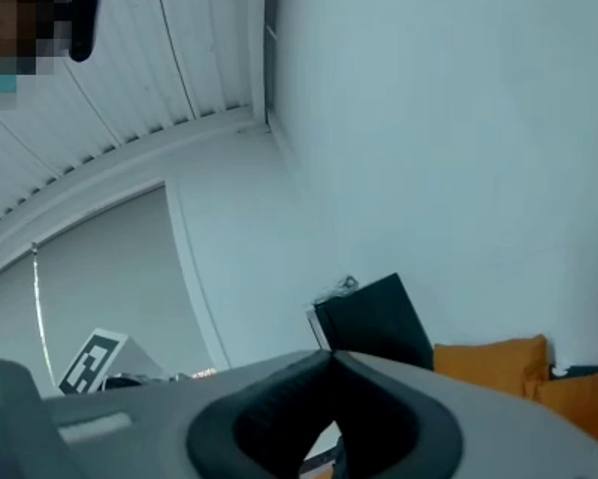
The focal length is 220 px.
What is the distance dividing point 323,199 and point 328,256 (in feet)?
1.360

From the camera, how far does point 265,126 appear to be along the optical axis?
2.047 meters

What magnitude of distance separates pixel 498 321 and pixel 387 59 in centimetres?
88.0

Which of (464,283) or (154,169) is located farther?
(154,169)

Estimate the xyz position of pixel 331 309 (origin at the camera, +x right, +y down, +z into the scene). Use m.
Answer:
(0.125, 0.280, 0.879)

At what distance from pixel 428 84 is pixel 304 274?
1322 millimetres

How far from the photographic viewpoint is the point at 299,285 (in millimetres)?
1550

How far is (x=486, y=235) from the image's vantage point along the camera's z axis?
469 mm

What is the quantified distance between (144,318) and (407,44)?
7.162 feet

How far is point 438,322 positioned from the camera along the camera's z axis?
74.6cm

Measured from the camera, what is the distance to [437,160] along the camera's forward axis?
55.4 centimetres

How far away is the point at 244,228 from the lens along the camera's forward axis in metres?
1.683

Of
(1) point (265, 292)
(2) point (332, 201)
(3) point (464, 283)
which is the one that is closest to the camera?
(3) point (464, 283)

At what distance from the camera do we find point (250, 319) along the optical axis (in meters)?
1.468

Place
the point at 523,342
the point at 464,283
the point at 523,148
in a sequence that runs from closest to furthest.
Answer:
the point at 523,148 < the point at 523,342 < the point at 464,283

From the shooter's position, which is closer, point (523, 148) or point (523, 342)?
point (523, 148)

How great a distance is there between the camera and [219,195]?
177.2cm

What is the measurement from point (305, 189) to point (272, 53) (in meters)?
1.164

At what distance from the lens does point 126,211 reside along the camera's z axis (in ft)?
6.043

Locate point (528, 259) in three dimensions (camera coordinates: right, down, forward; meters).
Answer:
(0.525, 0.050, 0.363)

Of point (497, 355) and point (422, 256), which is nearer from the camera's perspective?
point (497, 355)

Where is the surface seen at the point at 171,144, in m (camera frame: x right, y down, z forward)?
(-1.150, -0.824, 1.825)

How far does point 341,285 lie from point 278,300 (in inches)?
29.11
